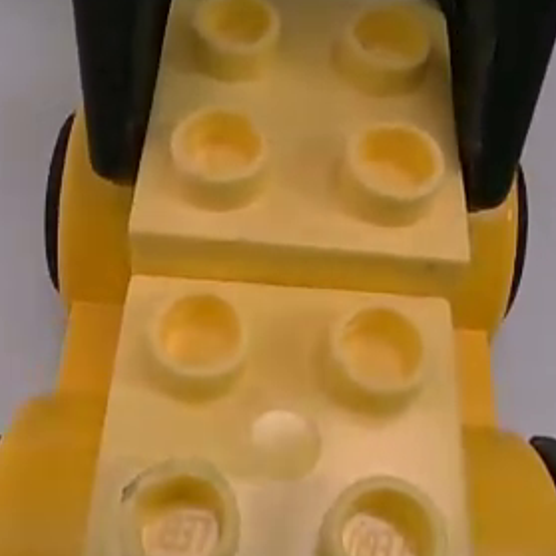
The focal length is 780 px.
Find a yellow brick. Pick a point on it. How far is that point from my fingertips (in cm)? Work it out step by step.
Where the fingertips would meet: at (256, 483), depth: about 9.5 cm
Yellow brick: at (281, 527), depth: about 6.3 cm
Forward = object depth - fingertip depth = 6.3 - 9.5 = -3.2 cm
Right of the fingertips: about 0.2 cm
Down from the fingertips: about -0.8 cm
Distance = sqrt(forward^2 + right^2 + down^2) = sqrt((-3.2)^2 + 0.2^2 + (-0.8)^2) = 3.3 cm
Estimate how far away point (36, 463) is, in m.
0.07
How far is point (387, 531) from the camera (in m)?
0.06
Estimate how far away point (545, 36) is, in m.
0.08
